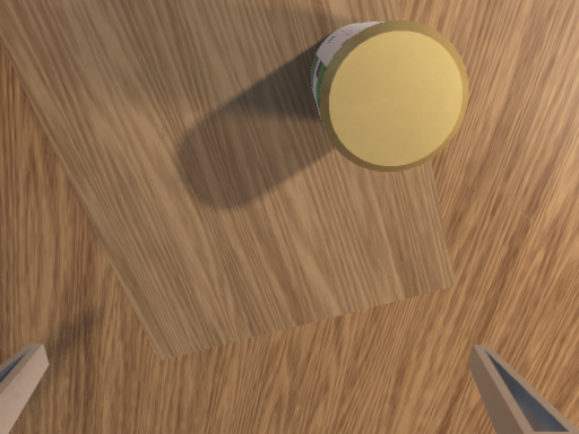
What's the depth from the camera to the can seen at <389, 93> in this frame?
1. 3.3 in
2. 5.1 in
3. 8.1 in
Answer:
3.
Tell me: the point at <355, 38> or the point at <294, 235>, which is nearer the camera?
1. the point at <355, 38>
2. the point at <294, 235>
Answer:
1.
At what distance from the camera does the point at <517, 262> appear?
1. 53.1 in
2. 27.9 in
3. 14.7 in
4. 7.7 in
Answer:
3.
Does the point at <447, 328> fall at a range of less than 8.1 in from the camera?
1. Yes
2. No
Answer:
2.
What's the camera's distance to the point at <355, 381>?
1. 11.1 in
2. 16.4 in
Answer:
2.
